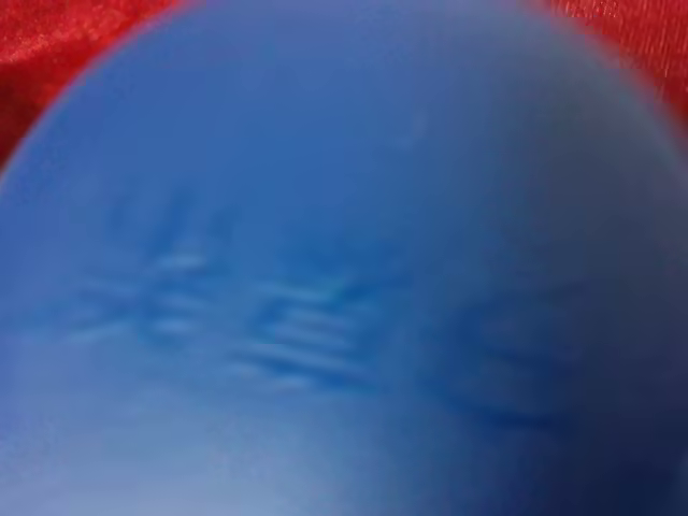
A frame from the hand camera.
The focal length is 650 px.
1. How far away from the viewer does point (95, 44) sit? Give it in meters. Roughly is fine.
About 0.24 meters.
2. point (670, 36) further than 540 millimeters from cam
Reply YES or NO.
NO
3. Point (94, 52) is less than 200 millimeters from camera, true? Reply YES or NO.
NO
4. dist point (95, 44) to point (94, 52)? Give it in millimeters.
roughly 3 millimeters
